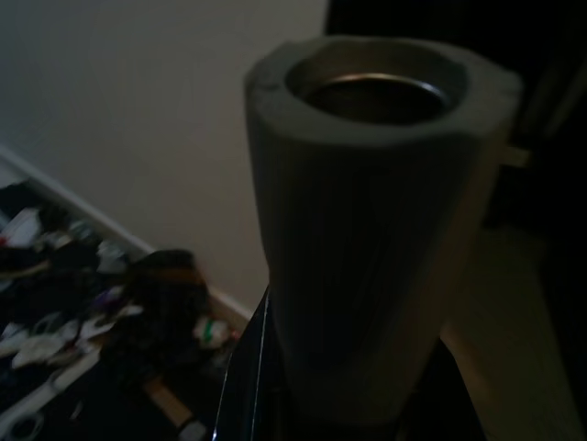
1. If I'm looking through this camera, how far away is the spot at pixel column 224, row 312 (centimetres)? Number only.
100.8
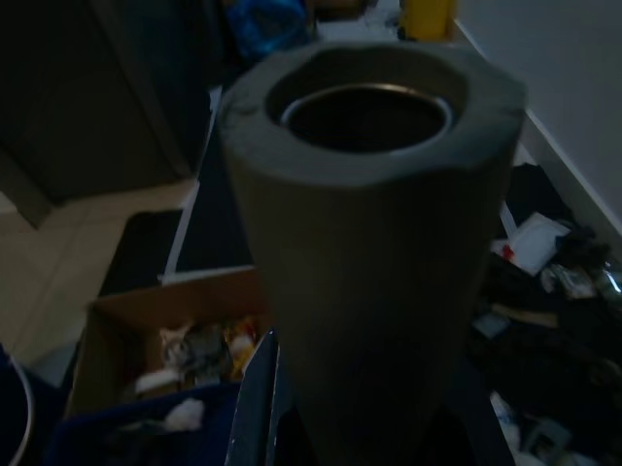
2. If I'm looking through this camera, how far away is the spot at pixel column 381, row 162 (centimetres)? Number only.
3.8
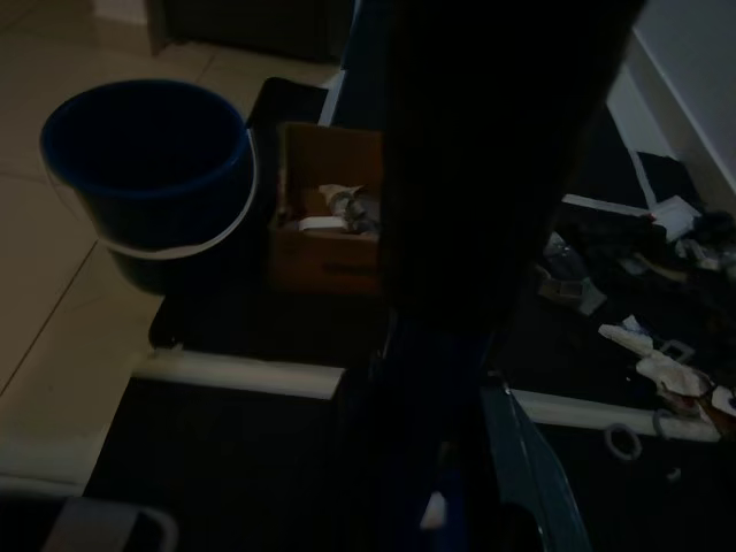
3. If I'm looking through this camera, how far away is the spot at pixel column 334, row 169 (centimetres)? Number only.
102.3
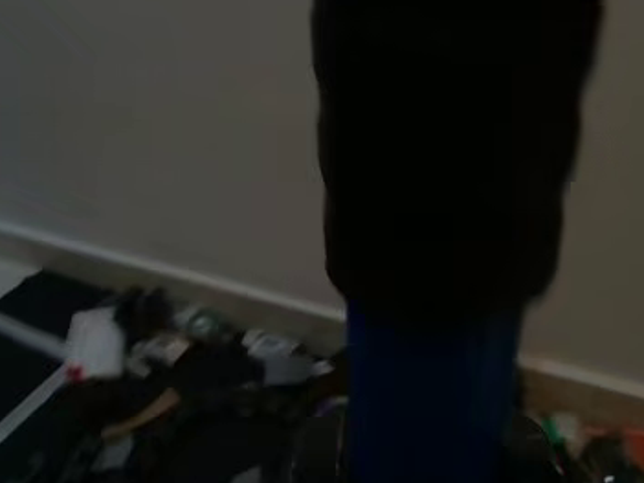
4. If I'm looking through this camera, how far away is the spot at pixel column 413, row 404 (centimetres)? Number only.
6.8
